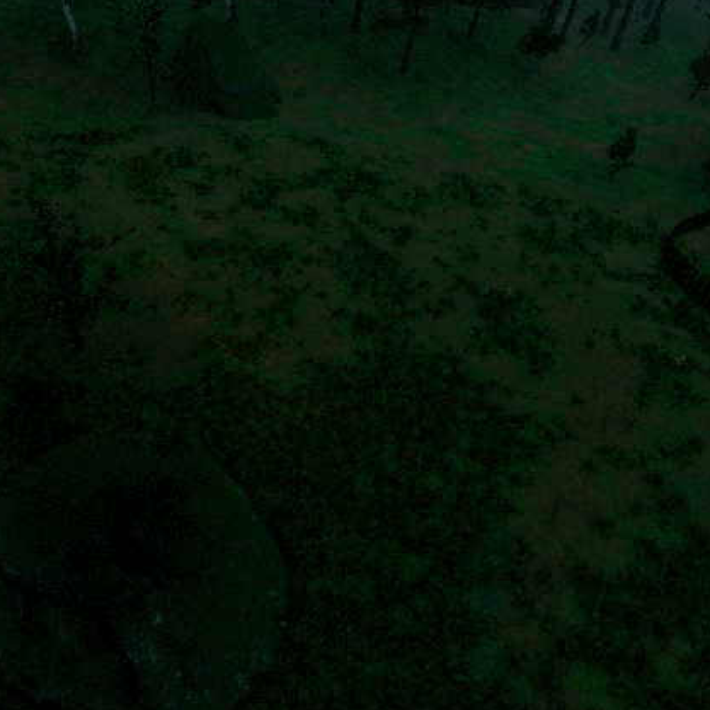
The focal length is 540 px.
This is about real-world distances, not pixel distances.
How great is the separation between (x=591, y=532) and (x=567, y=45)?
195 ft

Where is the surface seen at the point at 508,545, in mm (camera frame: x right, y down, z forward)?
(4622, 5760, 17012)

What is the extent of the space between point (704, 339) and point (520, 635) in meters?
16.4

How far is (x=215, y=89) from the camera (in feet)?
123

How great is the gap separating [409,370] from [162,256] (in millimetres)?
12395

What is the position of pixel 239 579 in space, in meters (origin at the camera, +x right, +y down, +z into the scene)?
(-2.93, 5.61, 13.78)

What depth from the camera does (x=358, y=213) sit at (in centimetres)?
3020

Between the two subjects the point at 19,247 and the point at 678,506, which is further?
the point at 19,247

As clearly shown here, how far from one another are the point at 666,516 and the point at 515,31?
55.3 m

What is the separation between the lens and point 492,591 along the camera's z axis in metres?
15.9

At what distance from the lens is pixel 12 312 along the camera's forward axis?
20.4m

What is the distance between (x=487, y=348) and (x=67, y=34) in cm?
3890

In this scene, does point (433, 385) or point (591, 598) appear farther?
point (433, 385)

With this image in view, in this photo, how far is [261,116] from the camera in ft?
127

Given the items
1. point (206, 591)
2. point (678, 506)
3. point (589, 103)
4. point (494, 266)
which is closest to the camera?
point (206, 591)

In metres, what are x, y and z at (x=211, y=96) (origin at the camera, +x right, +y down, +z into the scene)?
(-10.17, -18.36, 37.48)

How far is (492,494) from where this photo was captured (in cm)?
1826

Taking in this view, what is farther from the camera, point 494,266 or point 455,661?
point 494,266

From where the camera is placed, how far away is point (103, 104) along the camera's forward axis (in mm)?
36400

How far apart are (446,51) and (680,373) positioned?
137 ft

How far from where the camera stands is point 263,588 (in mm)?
14111

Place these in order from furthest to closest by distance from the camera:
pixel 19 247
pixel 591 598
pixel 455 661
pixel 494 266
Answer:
pixel 494 266 → pixel 19 247 → pixel 591 598 → pixel 455 661

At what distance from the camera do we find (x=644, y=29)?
6672cm
